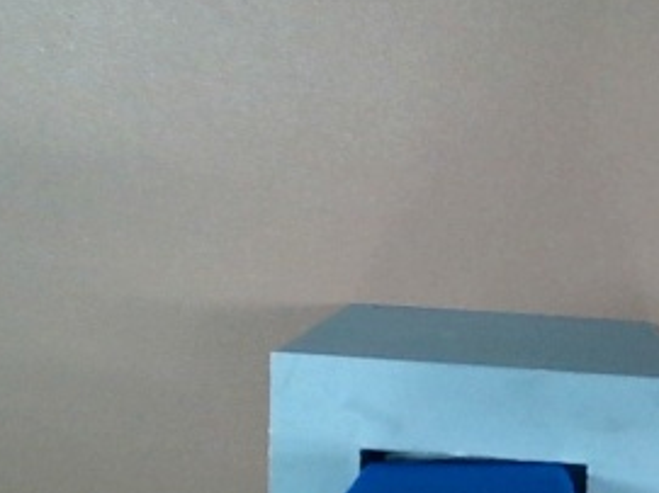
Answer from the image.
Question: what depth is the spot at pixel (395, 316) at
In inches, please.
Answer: 10 inches

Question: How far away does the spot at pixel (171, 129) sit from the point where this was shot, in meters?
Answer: 0.29 meters

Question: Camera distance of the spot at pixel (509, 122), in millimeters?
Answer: 267 millimeters

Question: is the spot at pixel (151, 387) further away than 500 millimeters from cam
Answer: no

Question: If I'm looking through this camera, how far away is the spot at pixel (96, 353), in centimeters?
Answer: 30 centimeters

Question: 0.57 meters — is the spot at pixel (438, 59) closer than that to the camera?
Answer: yes

